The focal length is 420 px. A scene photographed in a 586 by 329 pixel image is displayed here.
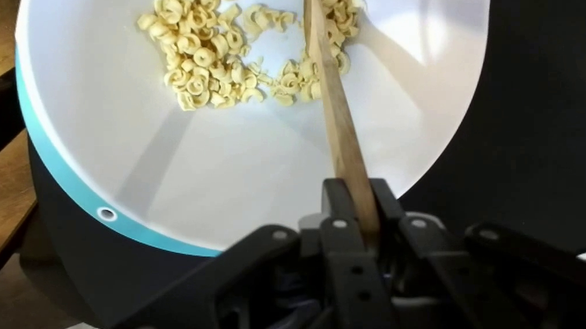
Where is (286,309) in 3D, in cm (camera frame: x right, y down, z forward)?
(-0.2, 4.2, 12.3)

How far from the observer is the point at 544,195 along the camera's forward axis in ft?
1.723

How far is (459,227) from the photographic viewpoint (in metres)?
0.542

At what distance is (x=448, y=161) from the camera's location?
0.490m

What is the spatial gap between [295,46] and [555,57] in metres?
0.266

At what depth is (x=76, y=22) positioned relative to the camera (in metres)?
0.267

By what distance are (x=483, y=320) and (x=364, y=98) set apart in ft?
0.929

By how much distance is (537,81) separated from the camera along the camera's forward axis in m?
0.448

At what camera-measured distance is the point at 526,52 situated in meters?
0.431

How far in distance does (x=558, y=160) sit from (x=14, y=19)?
4.220 feet

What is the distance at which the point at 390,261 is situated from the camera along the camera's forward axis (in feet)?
0.466

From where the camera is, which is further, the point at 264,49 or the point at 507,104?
the point at 507,104

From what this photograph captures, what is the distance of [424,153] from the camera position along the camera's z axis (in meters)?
0.302

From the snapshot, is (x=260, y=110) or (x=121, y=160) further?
(x=260, y=110)

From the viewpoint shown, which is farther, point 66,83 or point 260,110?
point 260,110

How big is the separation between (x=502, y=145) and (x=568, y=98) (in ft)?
0.258

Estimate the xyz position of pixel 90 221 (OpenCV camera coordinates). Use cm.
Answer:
(-24.8, 7.1, 51.4)

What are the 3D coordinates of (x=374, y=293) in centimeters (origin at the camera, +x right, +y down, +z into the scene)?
(1.7, 2.7, 9.0)

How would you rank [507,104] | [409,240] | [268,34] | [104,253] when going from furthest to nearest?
1. [104,253]
2. [507,104]
3. [268,34]
4. [409,240]

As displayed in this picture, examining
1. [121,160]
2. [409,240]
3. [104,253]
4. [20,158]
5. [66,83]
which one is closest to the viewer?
[409,240]

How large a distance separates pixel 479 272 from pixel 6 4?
4.473 ft

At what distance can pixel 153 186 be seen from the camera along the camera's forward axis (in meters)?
0.338

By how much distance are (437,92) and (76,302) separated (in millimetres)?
1022
